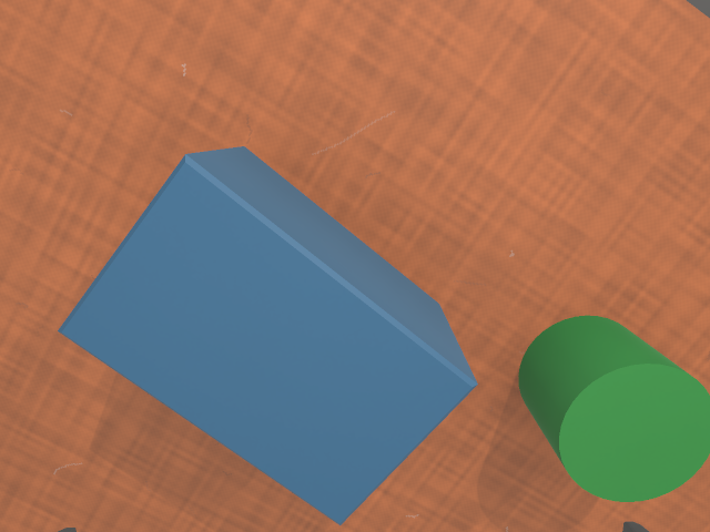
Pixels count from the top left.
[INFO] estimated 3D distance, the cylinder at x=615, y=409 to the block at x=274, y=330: 0.08 meters
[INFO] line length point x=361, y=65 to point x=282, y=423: 0.08 meters
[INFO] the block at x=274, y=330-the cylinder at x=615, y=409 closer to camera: the block
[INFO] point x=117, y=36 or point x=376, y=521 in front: point x=117, y=36
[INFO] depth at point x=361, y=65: 0.12 meters
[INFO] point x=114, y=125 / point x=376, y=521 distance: 0.13 meters
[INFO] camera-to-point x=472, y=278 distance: 0.13 meters
